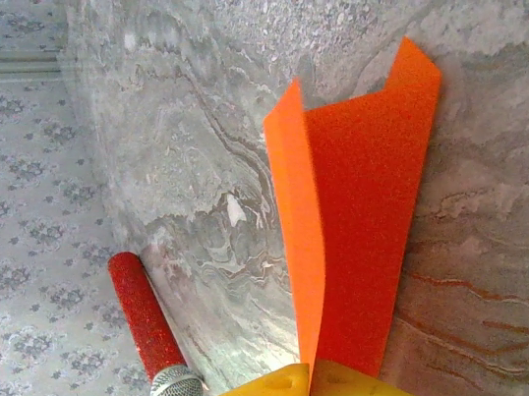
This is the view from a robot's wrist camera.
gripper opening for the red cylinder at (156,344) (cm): 4
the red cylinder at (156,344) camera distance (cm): 40
